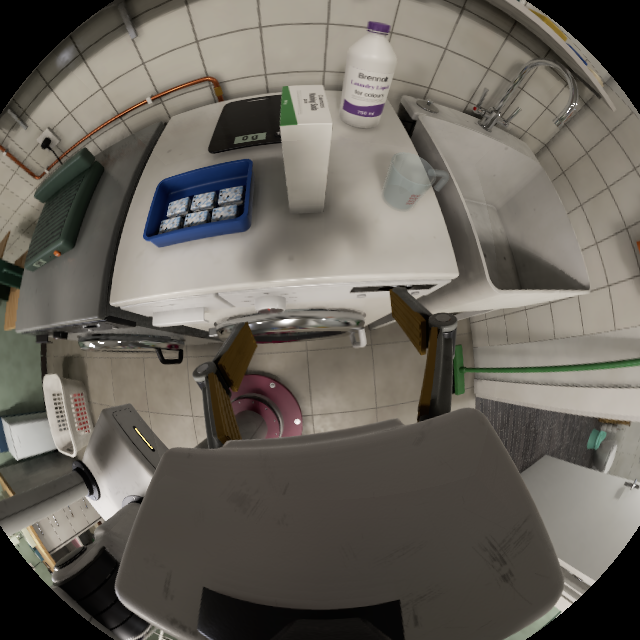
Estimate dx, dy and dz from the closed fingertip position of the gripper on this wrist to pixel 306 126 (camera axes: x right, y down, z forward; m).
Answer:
(-0.013, -0.185, -0.011)

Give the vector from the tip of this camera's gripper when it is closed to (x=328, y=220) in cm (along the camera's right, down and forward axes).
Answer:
(1.2, -15.0, 14.3)

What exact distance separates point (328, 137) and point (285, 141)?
1.69 inches

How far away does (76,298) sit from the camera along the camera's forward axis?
0.28 meters

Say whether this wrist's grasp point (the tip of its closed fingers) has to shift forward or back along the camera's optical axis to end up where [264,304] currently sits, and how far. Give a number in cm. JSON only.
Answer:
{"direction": "forward", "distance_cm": 17.0}

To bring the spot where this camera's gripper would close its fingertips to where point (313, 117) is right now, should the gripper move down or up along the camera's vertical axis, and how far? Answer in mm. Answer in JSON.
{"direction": "up", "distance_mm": 198}

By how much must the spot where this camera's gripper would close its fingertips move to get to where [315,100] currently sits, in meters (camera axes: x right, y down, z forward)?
(-0.005, -0.239, -0.006)

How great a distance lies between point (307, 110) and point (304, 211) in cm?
15.7

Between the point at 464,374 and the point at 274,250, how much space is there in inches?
51.63

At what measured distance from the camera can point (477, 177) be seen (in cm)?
56.5

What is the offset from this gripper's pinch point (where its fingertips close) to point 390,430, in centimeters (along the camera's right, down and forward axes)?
(1.7, 2.3, -12.3)

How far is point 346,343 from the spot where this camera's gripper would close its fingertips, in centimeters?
98.5

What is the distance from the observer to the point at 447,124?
38.5 centimetres

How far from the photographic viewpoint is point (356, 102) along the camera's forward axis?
0.29 metres

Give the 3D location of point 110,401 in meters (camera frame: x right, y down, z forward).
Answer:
(-1.404, 0.546, 1.010)

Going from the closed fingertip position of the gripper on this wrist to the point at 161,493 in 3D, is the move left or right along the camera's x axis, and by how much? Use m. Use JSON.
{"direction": "left", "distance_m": 0.042}

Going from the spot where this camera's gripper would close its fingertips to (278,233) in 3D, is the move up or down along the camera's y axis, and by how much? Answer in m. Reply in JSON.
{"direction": "up", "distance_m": 0.127}

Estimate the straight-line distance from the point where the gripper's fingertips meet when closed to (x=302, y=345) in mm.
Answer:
970

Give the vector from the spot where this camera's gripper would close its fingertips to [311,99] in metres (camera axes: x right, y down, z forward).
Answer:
(-0.009, -0.242, -0.006)

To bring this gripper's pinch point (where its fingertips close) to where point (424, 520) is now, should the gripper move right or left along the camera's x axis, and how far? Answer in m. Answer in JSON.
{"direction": "right", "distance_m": 0.018}
